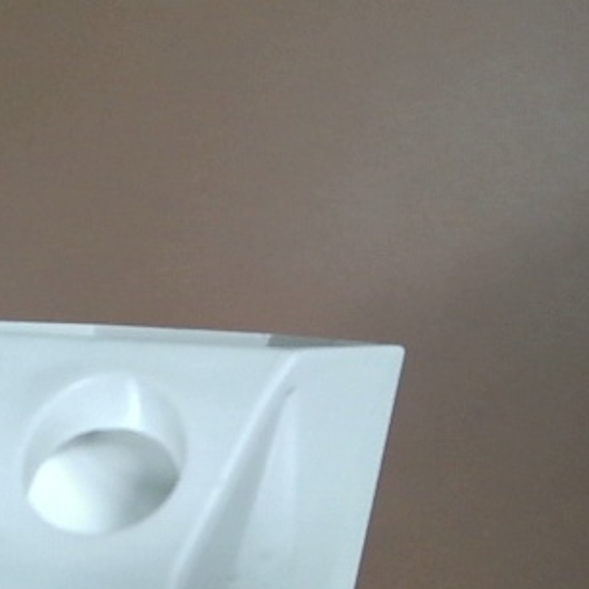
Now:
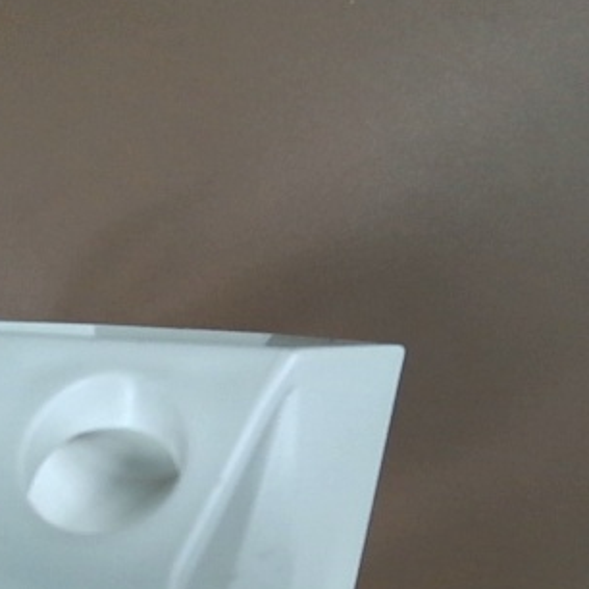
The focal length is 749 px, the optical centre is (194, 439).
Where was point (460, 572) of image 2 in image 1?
out of view
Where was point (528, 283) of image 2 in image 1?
hidden
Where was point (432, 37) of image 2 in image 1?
[112, 262]
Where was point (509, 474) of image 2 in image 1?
hidden
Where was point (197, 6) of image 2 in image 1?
out of view
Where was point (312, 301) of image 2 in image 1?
hidden
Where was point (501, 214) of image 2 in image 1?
hidden
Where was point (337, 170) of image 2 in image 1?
hidden
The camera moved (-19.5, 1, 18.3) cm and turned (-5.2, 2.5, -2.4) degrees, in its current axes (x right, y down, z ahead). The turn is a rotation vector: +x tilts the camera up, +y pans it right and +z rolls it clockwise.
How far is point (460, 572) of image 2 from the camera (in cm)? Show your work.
Match in image 1: out of view, so can't triangulate
Depth ≈ 40.7 cm
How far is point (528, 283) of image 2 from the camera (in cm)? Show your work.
Match in image 1: hidden, so can't triangulate
Depth ≈ 38.4 cm
